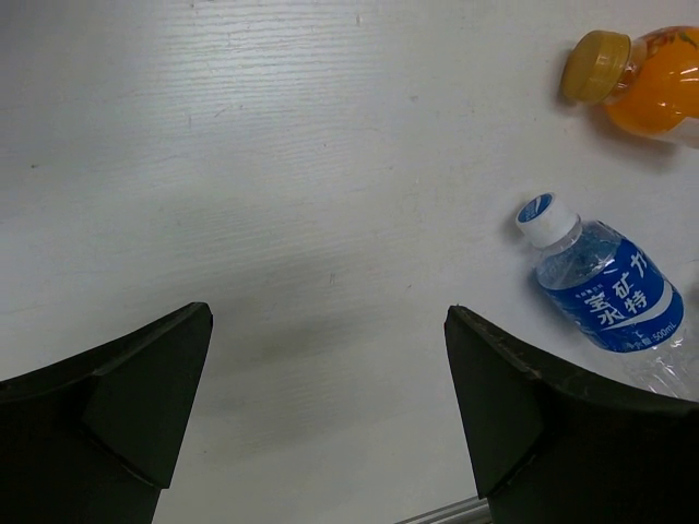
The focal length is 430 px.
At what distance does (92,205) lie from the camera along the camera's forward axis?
22.7 cm

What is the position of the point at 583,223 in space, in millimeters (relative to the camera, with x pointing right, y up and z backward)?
(159, 28, -278)

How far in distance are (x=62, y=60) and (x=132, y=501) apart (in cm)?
21.3

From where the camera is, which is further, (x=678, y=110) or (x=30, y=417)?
(x=678, y=110)

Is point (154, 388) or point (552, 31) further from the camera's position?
point (552, 31)

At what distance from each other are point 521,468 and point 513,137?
24.2 cm

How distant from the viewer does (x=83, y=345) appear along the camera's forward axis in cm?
24.1

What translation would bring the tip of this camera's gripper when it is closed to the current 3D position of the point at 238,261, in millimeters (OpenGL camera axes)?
(-55, 20, -103)

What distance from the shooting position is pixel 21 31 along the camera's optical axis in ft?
0.67

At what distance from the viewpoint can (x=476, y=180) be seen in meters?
0.28

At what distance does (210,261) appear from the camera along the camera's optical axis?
248 mm

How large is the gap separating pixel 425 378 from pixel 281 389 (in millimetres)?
101

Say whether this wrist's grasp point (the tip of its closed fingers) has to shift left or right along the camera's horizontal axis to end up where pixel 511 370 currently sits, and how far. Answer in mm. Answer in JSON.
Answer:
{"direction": "right", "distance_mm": 42}

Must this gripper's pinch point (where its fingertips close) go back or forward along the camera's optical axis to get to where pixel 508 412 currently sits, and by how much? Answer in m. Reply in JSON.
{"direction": "back", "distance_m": 0.055}

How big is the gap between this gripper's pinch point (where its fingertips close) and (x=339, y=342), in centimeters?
13.4

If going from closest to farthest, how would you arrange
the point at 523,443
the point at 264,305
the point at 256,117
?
1. the point at 523,443
2. the point at 256,117
3. the point at 264,305

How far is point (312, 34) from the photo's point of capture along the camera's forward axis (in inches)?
9.31

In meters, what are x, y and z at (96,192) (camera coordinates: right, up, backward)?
(-0.130, 0.039, -0.226)

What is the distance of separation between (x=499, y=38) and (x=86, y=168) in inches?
9.89

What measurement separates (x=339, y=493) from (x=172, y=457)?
0.22 meters

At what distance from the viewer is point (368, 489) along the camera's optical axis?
311mm

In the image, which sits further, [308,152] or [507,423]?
[308,152]

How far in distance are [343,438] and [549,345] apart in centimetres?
17.0

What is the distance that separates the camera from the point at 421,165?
268mm

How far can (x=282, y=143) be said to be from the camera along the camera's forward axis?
24.5 cm

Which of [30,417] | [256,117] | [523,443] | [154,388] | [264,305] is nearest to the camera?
[30,417]

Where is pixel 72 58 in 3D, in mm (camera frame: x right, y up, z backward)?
(-134, 104, -211)
